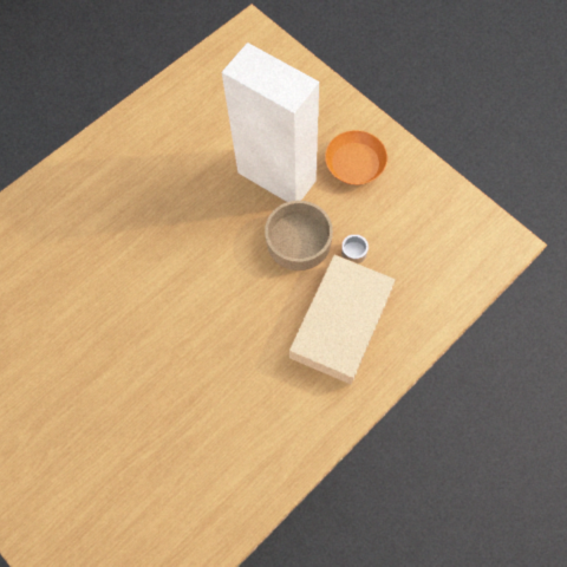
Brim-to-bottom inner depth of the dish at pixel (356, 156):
16 millimeters
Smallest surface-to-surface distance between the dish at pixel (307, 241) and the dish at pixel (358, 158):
56 millimeters
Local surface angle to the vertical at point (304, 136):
0°
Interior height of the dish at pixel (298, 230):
29 millimeters
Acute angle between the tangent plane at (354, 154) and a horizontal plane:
0°
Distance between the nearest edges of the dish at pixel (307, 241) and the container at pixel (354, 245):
15 millimeters
